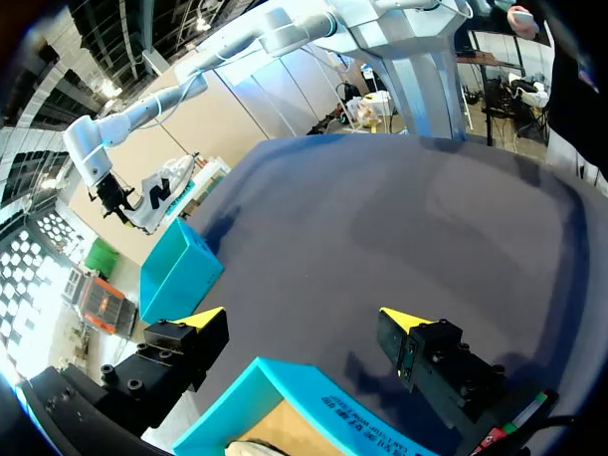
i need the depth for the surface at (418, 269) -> Maybe 320 millimeters.
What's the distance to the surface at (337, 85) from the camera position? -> Maybe 2539 millimeters.
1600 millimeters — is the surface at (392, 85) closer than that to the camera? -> yes
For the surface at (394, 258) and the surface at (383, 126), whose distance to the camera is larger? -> The surface at (383, 126), by depth.
